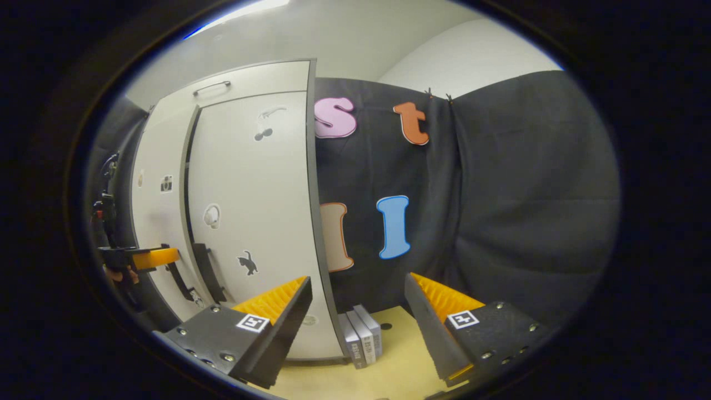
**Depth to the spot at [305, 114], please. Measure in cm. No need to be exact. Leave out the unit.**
31

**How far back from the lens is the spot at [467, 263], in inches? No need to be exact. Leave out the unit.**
29

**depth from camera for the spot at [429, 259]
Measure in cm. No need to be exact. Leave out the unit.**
78

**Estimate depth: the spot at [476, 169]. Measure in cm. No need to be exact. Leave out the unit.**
73

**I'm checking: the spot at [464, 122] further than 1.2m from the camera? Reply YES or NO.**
NO.

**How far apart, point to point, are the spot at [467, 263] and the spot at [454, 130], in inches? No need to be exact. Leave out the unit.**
32

